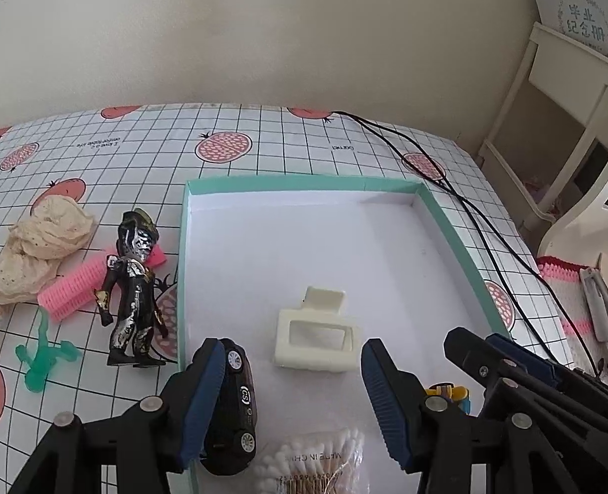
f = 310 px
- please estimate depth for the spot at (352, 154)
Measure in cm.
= 37.1
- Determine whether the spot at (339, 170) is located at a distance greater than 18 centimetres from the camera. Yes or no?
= Yes.
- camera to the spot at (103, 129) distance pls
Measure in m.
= 0.341
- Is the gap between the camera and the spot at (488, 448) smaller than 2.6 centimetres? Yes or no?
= No.
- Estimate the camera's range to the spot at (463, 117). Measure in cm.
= 49.6
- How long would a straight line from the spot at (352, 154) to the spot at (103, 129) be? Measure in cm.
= 34.4
